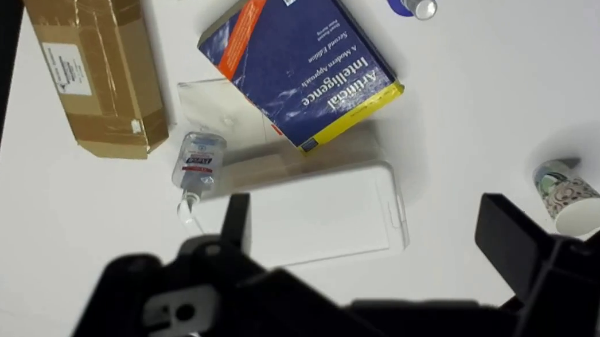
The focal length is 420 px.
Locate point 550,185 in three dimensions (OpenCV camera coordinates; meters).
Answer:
(0.396, 0.027, 0.682)

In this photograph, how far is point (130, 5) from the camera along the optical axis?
0.525m

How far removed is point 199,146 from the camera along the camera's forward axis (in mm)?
669

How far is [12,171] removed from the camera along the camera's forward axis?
729 millimetres

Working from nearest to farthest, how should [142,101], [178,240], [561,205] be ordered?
[142,101] < [561,205] < [178,240]

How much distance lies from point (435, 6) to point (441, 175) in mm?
425

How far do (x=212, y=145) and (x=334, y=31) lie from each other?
10.57 inches

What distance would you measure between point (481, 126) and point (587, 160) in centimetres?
20.6

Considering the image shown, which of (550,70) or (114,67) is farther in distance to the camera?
(550,70)

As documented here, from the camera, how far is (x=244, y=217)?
136mm

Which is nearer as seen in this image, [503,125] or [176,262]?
[176,262]

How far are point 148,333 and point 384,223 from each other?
0.607 metres

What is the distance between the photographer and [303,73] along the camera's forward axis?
57.2 centimetres

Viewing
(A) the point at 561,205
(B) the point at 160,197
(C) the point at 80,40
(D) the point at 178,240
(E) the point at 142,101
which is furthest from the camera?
(D) the point at 178,240

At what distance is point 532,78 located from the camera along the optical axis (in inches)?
24.98

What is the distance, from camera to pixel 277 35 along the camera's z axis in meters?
0.542

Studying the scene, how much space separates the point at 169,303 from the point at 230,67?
0.491m

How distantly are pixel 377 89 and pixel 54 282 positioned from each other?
32.73 inches

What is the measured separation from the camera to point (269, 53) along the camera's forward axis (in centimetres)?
55.5

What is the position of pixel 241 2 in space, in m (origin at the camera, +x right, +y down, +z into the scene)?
(-0.076, -0.214, 0.536)

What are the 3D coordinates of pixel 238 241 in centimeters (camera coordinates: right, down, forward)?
(-1.8, 2.2, 12.5)

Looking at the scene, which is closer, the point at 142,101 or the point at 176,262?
the point at 176,262

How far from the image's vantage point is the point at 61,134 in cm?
68.2
